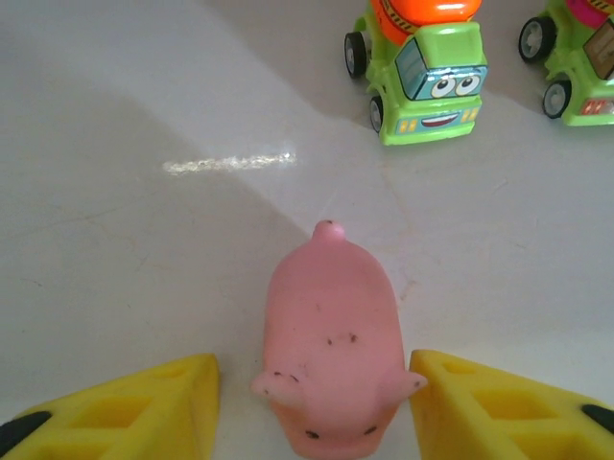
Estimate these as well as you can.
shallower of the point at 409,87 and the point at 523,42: The point at 409,87.
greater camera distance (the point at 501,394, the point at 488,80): The point at 488,80.
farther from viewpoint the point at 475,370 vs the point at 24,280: The point at 24,280.
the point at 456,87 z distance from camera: 97 mm.
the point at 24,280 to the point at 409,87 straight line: 116 mm.
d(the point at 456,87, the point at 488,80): 37 mm.
